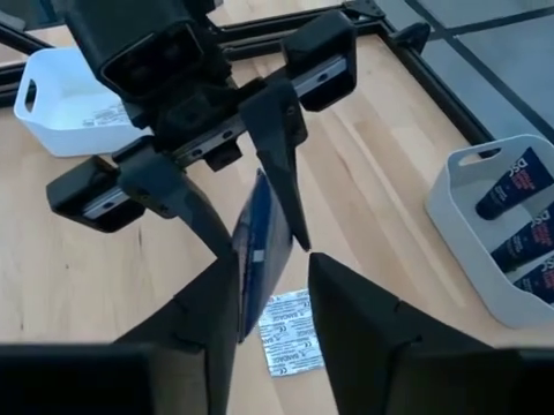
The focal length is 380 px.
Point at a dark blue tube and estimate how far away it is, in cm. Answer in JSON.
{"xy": [528, 178], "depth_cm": 40.5}
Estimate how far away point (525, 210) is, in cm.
47.6
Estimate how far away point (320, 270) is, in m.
0.095
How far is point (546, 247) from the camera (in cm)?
36.5
